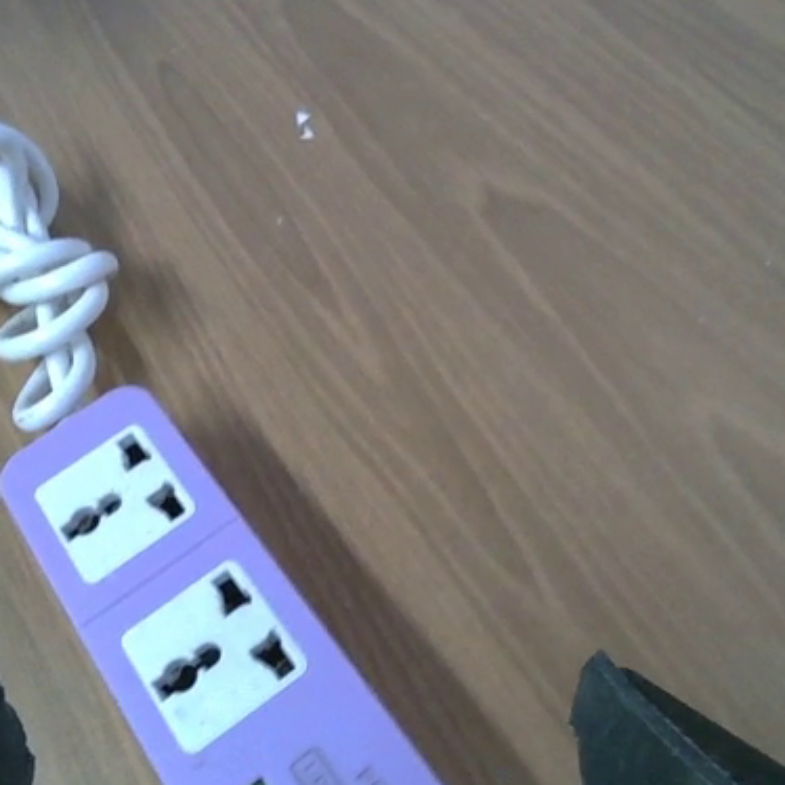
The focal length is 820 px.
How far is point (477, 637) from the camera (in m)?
0.21
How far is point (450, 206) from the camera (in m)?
0.28
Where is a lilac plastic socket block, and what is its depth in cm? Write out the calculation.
Position in the image: (244, 706)
Opposite edges: (154, 763), (328, 635)
Apparent size = sqrt((328 - 154)**2 + (763 - 635)**2) = 216 px
True size ~ 4.8 cm
Distance from the camera = focal length * true size / apparent size = 820 * 4.8 / 216 = 18.2 cm
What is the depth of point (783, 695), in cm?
19.5
